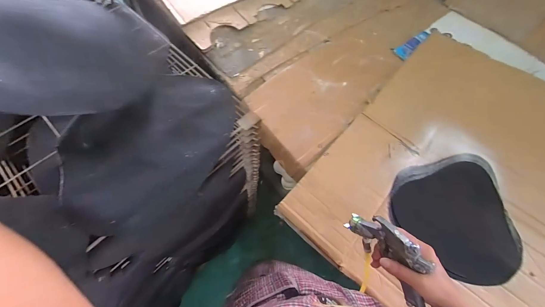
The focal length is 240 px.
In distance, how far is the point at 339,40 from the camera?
1002 mm

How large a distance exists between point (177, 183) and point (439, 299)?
44.0 centimetres

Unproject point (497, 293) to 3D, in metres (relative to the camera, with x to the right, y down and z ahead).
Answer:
(0.592, 0.369, 0.628)

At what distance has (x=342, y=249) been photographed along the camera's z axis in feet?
2.207

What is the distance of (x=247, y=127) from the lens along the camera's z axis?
17.81 inches

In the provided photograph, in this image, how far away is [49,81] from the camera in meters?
0.265

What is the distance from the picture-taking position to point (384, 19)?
1.103 meters

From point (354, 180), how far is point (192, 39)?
31.41 inches

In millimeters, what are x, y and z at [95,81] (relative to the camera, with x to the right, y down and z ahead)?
(-233, -94, 314)

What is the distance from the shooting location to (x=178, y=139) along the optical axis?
43.6 centimetres

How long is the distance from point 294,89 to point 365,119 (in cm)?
28.3

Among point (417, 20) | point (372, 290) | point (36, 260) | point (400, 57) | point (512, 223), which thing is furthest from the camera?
point (417, 20)

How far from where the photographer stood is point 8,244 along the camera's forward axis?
0.233 m

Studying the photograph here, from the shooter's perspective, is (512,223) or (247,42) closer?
(512,223)

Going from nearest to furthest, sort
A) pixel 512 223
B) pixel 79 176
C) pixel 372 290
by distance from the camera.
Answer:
pixel 79 176
pixel 372 290
pixel 512 223

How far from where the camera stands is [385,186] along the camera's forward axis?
744 millimetres

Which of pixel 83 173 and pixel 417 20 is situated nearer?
pixel 83 173

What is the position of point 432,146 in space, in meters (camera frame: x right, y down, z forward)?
(0.526, -0.023, 0.782)

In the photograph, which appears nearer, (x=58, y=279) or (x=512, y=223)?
(x=58, y=279)

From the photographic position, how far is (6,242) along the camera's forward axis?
0.232 m

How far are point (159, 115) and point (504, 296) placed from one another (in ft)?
3.143

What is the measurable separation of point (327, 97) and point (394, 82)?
9.46 inches

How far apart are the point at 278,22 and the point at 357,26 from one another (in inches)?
13.82
